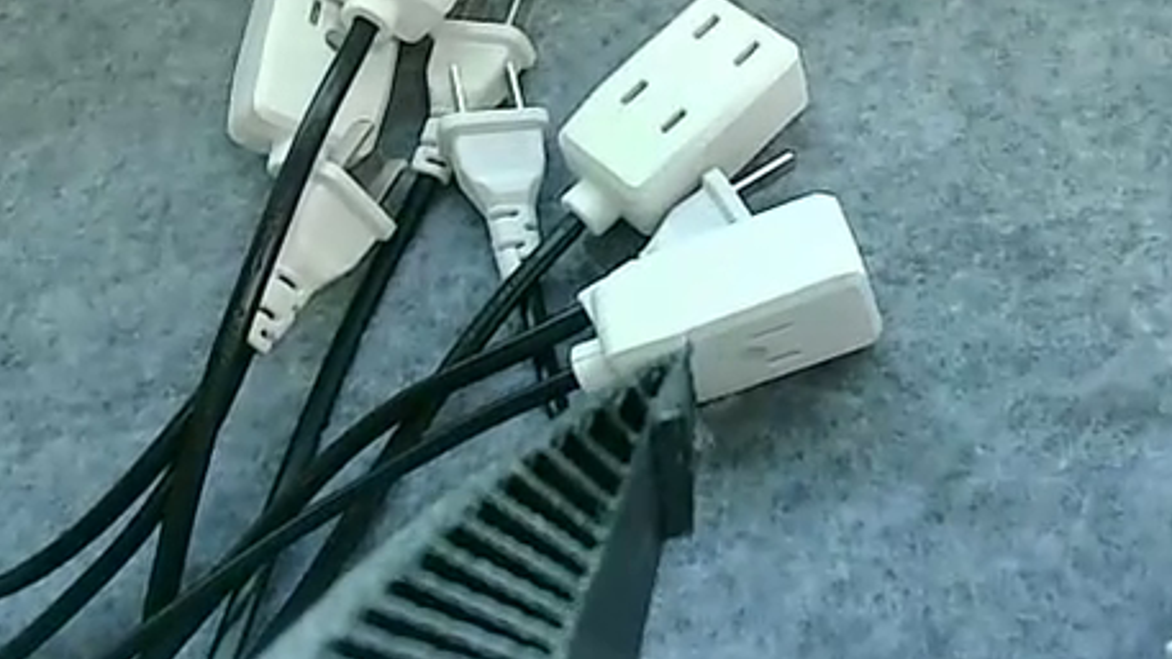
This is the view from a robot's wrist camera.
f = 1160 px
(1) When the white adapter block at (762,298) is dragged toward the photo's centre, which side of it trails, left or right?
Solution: right
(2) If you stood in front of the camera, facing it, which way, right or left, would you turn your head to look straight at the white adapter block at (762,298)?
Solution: left
